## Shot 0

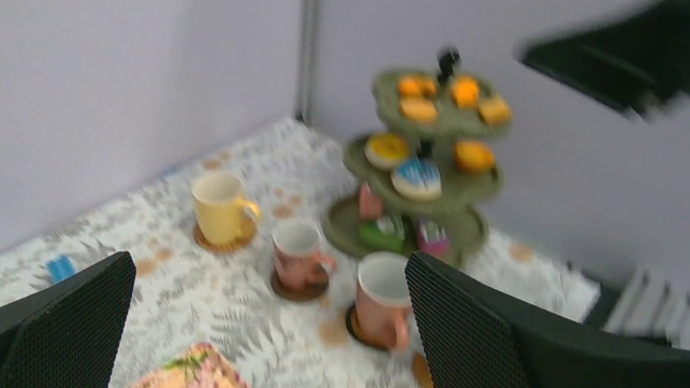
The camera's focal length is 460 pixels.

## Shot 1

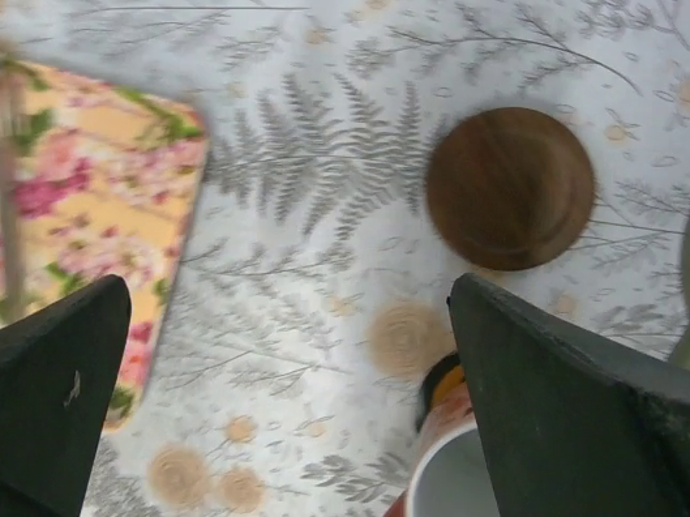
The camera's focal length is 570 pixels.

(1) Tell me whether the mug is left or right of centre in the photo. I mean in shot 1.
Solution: right
